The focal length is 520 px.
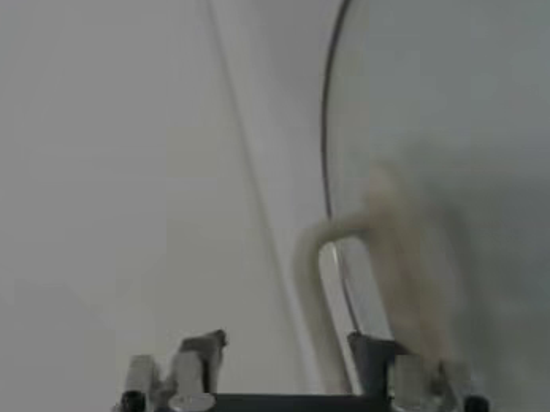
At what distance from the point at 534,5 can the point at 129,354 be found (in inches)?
18.84

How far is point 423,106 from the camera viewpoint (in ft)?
0.74

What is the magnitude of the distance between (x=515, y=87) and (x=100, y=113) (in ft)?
1.44

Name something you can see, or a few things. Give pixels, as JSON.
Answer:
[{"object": "handle", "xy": [371, 247]}]

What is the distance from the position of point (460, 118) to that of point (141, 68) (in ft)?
1.33

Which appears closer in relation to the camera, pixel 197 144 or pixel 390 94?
pixel 390 94

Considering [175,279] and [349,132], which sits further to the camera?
[175,279]

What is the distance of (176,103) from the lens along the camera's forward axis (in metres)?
0.54

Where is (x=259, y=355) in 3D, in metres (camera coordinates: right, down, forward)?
(-0.017, 0.159, 0.552)

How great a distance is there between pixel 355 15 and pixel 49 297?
0.41 metres

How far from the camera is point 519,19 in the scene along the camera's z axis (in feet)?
0.54

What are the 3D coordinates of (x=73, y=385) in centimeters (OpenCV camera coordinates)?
(-20.0, 17.8, 50.9)

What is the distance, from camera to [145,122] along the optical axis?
53.4 centimetres

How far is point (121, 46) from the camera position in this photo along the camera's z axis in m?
0.53

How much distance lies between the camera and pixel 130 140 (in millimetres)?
530

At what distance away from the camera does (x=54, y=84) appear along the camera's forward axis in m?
0.51

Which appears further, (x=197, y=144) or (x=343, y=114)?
(x=197, y=144)

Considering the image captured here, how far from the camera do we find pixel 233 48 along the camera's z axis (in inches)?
18.84
